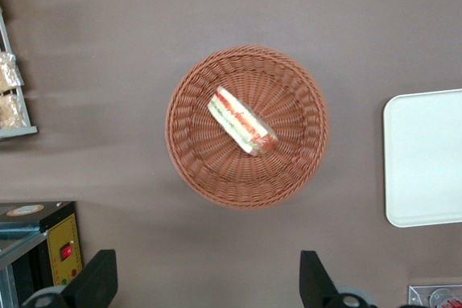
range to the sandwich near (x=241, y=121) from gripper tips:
36.3 centimetres
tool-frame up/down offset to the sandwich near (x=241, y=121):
4.8 centimetres up
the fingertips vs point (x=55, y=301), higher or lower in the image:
higher
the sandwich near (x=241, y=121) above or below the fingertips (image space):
above
